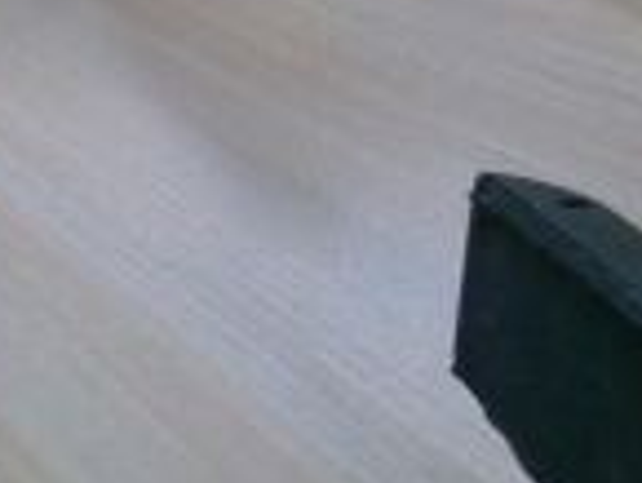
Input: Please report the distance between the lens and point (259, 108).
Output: Approx. 19.1 centimeters
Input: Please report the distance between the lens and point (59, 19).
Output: Approx. 21.2 centimeters
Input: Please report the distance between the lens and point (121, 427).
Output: Approx. 16.6 centimeters
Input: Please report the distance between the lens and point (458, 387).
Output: Approx. 16.1 centimeters
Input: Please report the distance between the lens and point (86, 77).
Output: Approx. 20.3 centimeters
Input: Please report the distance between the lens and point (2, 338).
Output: Approx. 17.8 centimeters
